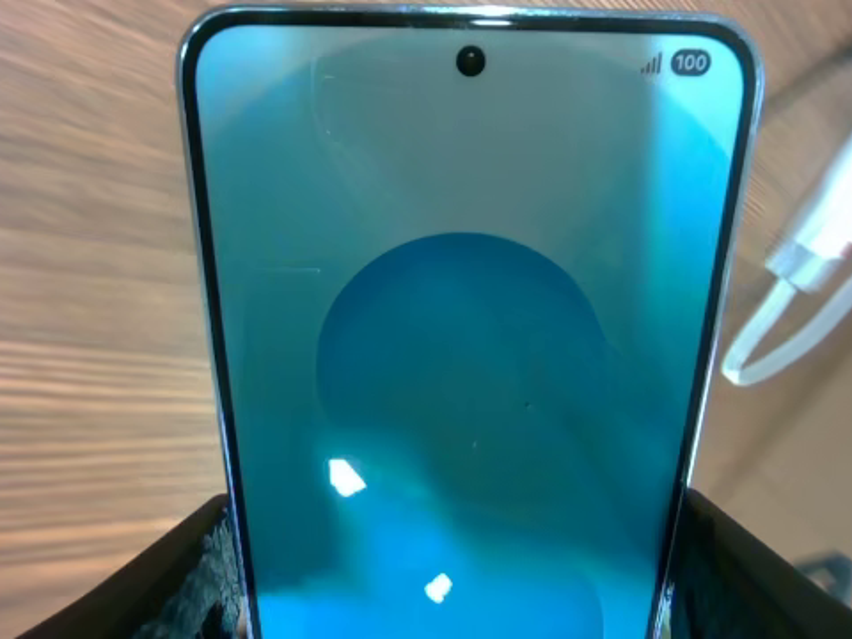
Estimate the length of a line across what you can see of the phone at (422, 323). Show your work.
True size ≈ 6.9 cm
Endpoints: (210, 323), (714, 323)
Size in pixels = 714 − 210 = 504 px
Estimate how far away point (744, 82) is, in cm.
6.9
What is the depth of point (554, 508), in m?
0.087
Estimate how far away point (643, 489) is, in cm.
8.6
